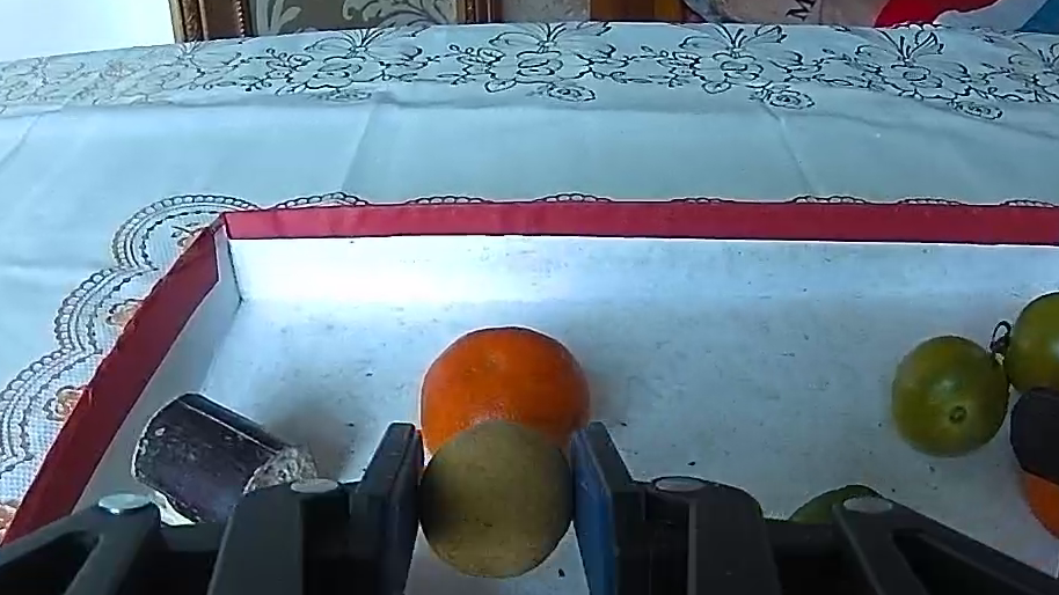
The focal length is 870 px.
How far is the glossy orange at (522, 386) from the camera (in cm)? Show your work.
Actual size: about 4.1 cm
Edges: (421, 390), (588, 384)
Apparent size = sqrt((588 - 421)^2 + (390 - 384)^2) = 167 px
Depth = focal length * actual size / apparent size = 870 * 4.1 / 167 = 21.4 cm
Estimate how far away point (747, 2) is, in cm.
102.2
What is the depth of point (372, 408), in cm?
24.7
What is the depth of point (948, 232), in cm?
27.4
